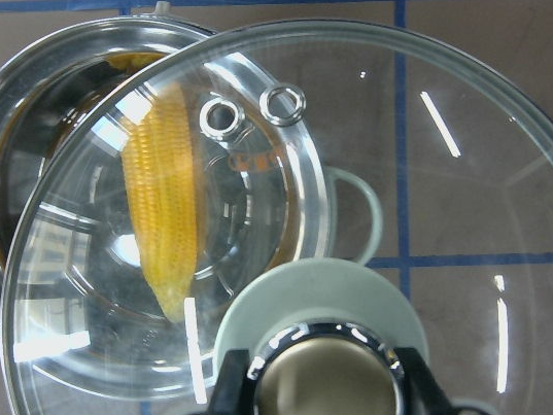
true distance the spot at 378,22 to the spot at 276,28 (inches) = 9.6
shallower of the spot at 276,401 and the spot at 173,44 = spot at 276,401
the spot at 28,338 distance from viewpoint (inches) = 8.5
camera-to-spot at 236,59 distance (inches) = 8.3
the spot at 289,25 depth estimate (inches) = 8.1
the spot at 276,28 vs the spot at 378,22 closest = spot at 276,28
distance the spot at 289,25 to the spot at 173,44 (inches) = 4.8
